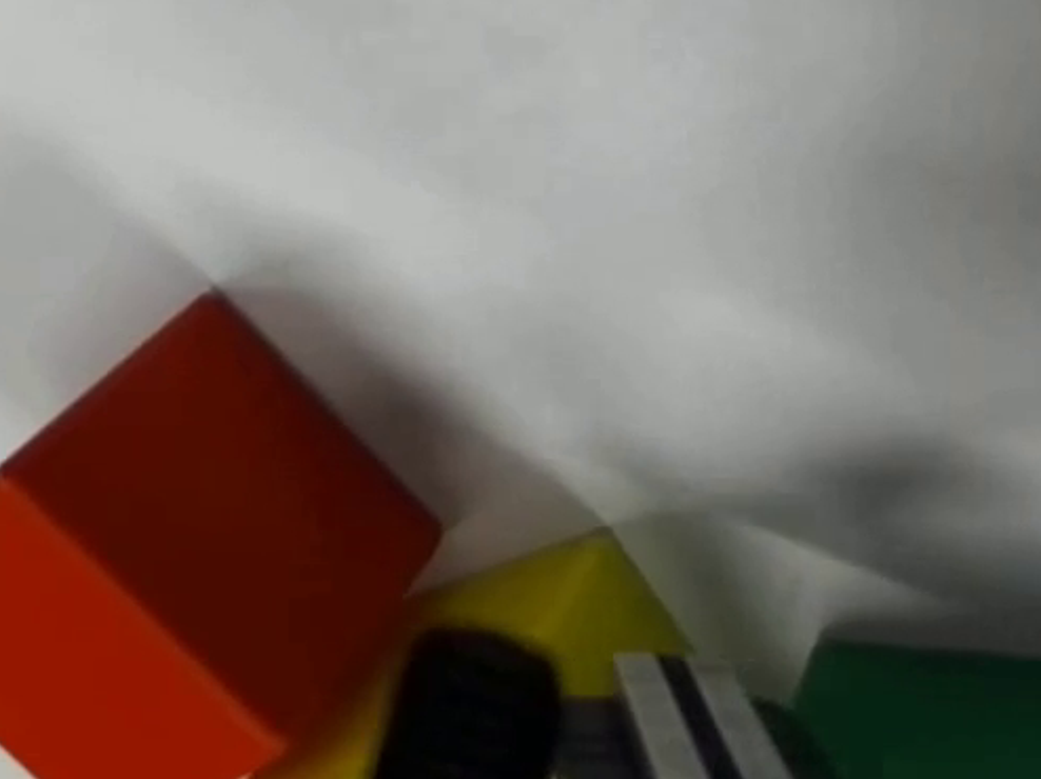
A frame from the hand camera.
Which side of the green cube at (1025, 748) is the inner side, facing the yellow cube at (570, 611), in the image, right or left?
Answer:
Left.
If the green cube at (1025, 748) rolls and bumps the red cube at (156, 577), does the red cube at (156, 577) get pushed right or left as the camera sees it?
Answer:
Left.
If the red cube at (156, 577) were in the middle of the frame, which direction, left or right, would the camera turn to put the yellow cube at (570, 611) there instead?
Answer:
Right.
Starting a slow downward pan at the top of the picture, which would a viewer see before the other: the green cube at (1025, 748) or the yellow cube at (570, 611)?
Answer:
The yellow cube.
